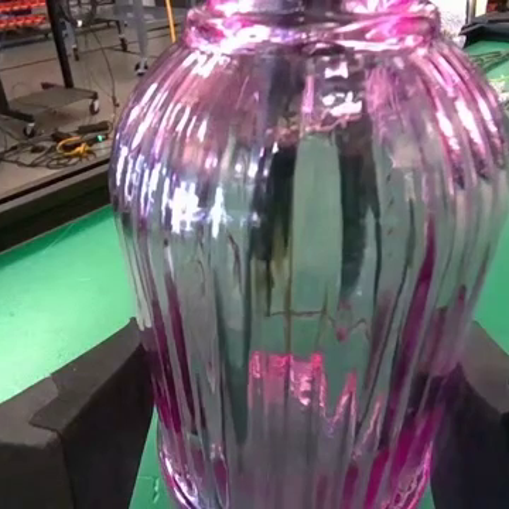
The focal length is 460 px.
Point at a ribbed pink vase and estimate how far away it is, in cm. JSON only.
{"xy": [308, 163], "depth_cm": 5.6}
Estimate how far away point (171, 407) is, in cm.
8.3
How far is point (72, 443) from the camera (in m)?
0.06
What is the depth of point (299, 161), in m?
0.06
